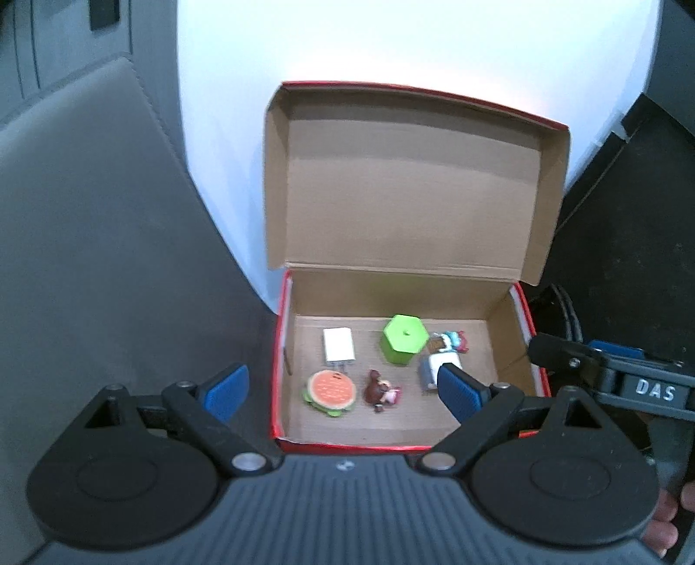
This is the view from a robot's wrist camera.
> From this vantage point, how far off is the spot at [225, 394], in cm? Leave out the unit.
11.4
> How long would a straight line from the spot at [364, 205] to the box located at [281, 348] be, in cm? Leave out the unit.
18.0
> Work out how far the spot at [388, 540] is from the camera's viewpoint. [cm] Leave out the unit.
4.1
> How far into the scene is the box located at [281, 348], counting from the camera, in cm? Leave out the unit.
34.2
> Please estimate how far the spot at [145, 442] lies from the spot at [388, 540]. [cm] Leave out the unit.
5.8
